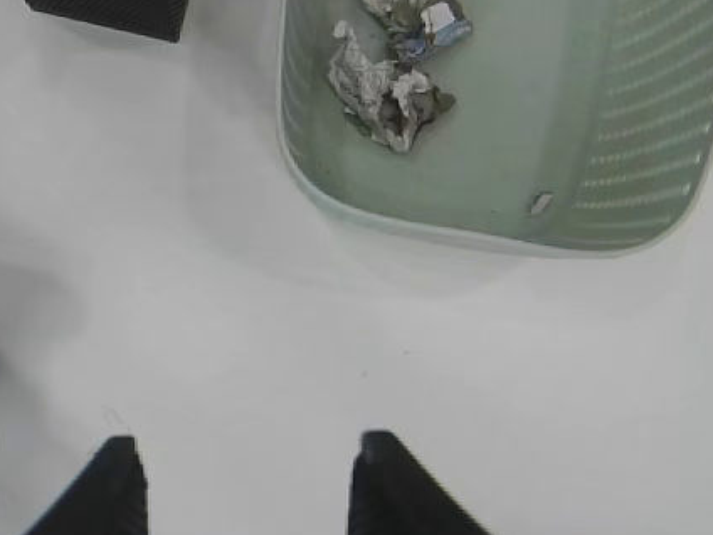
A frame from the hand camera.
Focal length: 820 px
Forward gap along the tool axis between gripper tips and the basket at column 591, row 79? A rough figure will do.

Estimated 27 cm.

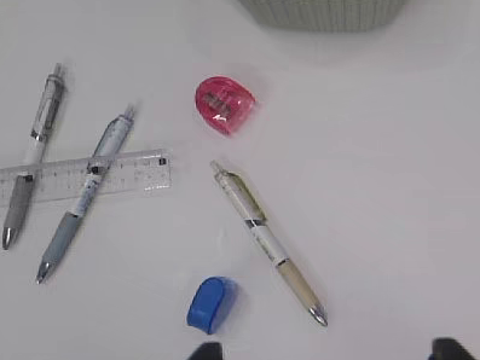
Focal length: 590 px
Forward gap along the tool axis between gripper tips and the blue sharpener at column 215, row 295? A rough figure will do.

Estimated 24 cm.

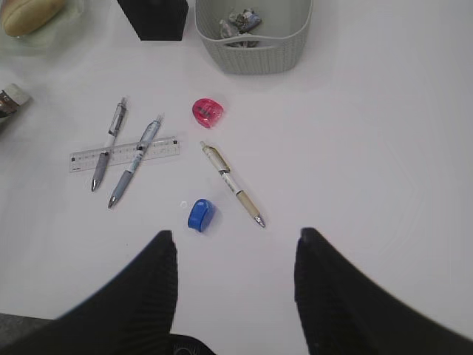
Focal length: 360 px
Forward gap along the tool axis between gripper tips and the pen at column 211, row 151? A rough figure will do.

Estimated 36 cm.

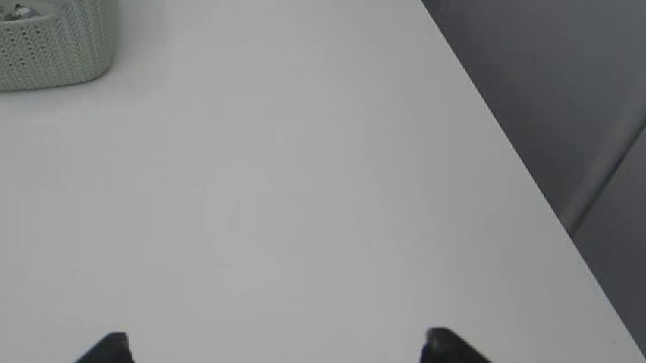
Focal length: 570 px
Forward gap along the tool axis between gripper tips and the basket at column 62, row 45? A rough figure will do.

Estimated 40 cm.

